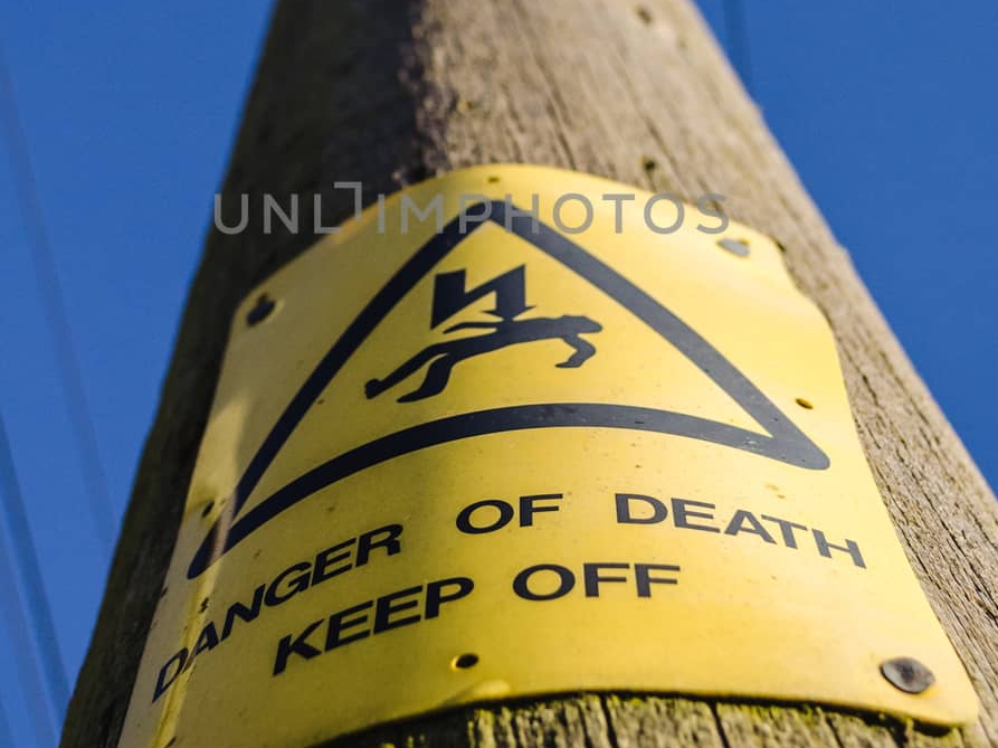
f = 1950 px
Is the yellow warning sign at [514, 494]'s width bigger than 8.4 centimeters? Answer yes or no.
Yes
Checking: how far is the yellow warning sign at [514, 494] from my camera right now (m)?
0.483 meters
